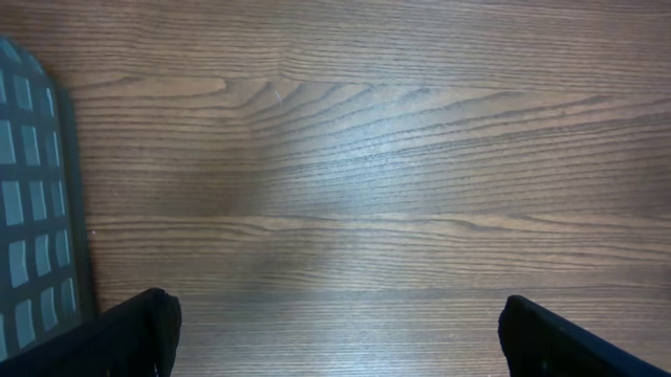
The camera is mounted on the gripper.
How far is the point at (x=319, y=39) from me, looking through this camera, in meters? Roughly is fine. ~0.31 meters.
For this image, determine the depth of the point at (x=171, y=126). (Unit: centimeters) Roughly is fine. ~30 centimeters.
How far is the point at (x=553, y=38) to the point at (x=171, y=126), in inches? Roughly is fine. ~15 inches.
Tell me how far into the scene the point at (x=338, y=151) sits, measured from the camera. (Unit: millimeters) ~312 millimeters.
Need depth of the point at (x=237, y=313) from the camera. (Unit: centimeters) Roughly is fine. ~31 centimeters.
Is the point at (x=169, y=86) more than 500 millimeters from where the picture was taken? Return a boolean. False
